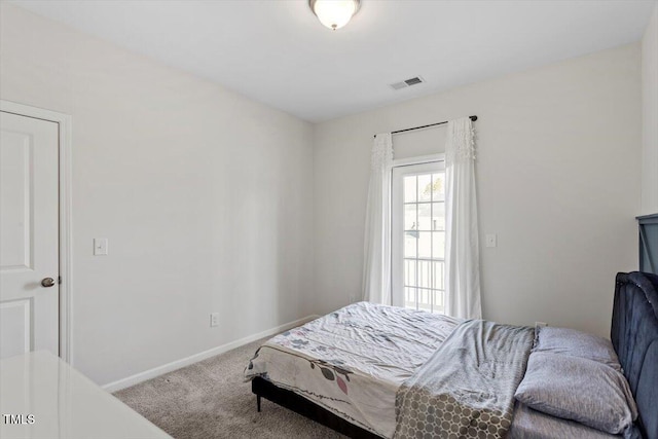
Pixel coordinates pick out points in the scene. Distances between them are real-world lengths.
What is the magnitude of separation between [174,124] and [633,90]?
3808mm

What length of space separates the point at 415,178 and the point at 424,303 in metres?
1.42

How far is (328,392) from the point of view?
183cm

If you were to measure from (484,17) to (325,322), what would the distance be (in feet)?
8.35

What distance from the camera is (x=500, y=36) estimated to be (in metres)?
2.36

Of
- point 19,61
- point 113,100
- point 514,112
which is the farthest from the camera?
point 514,112

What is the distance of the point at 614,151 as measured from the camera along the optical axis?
2.51 metres

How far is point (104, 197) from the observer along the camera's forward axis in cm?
241

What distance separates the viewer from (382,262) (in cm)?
364

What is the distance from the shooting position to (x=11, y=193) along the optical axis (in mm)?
2023

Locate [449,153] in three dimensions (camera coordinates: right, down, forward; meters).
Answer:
(1.23, -0.67, 3.20)

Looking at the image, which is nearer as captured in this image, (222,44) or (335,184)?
(222,44)

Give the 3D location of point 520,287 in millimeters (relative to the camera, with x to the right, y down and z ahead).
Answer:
(1754, 621, 2867)

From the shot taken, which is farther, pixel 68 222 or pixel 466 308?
pixel 466 308

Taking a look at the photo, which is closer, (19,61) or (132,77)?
(19,61)

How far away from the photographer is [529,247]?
2.83m

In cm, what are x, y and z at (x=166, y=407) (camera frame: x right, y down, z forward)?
(-116, 134, 224)

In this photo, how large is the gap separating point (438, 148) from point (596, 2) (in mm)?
1576

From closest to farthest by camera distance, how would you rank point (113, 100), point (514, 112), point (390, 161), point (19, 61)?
1. point (19, 61)
2. point (113, 100)
3. point (514, 112)
4. point (390, 161)

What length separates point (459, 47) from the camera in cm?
251

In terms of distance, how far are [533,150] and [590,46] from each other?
2.83 ft

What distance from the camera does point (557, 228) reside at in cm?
271

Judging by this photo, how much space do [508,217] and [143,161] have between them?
3288 mm
